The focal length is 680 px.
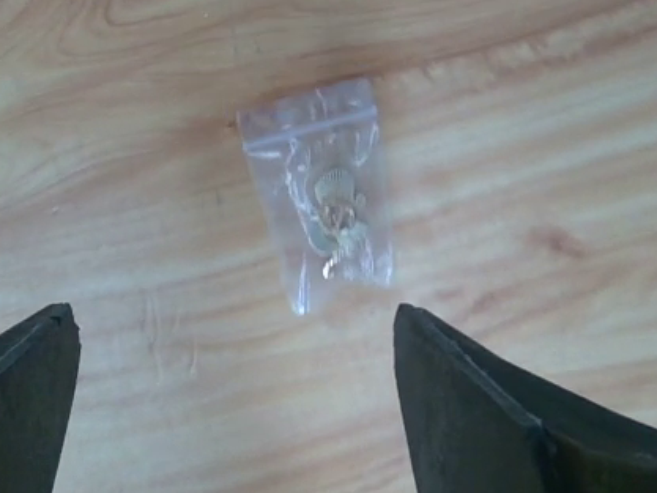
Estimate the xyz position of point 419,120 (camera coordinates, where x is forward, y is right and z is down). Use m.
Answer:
(0.205, 0.026, -0.037)

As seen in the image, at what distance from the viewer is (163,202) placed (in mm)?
204

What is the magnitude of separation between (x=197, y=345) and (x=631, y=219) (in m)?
0.140

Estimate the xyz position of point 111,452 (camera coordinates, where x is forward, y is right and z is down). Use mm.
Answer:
(226, -75, 71)

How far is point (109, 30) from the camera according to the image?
0.621 feet

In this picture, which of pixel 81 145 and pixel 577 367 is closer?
pixel 81 145

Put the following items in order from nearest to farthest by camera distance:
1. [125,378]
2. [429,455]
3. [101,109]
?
[429,455]
[101,109]
[125,378]

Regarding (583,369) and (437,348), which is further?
(583,369)

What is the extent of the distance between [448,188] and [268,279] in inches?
2.42

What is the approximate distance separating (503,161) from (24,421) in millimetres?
157

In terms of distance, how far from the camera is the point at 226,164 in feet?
0.666

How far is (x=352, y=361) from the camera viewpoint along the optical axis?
0.734 ft

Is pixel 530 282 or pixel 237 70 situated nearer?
pixel 237 70

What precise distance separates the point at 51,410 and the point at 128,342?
102mm

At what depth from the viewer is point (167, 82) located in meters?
0.195

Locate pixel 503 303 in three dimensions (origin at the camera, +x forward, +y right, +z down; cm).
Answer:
(22.3, 5.4, 1.8)

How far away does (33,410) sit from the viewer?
0.345 ft

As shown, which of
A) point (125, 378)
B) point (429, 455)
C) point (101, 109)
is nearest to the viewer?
point (429, 455)

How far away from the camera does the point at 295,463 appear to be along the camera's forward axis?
23.2 centimetres

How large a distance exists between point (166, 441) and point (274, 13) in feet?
0.471

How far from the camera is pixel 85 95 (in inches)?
7.61

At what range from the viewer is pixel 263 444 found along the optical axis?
23.0cm

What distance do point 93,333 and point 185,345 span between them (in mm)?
30
